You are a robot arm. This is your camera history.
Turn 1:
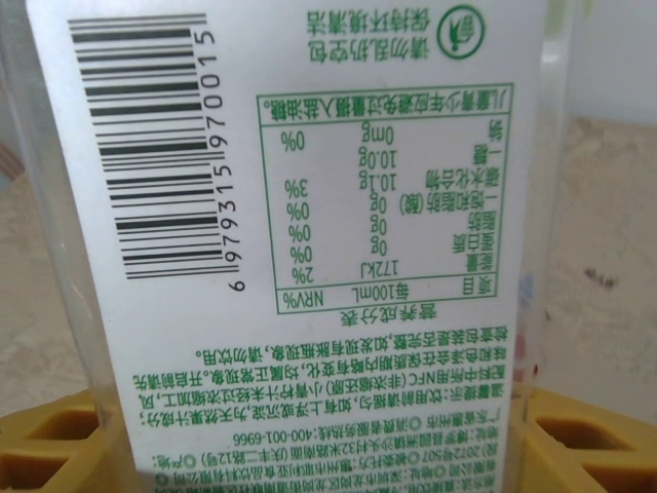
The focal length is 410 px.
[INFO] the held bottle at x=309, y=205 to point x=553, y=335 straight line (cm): 39.9
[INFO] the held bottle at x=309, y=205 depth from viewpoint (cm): 4.8
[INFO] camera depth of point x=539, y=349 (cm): 36.7
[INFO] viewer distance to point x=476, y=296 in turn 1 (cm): 5.3
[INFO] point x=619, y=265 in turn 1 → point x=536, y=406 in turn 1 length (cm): 42.9
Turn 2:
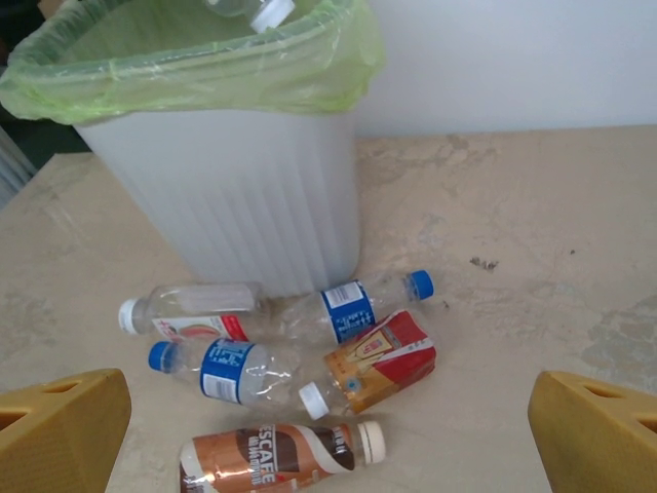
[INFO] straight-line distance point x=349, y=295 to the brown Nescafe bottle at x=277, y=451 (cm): 15.3
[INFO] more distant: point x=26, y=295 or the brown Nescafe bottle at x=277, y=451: point x=26, y=295
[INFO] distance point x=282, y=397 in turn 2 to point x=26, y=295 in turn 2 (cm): 42.5
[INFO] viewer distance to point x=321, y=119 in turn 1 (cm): 4.6
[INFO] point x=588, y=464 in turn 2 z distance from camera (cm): 7.3
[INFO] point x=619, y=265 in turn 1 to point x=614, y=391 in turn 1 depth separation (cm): 7.1
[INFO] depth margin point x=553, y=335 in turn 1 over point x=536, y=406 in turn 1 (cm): 30.3
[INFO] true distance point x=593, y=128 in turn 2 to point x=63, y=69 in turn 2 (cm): 66.9
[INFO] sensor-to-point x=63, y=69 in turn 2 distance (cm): 25.0
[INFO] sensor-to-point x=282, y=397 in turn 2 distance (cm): 36.3
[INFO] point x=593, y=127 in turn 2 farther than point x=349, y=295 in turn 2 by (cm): 20.5
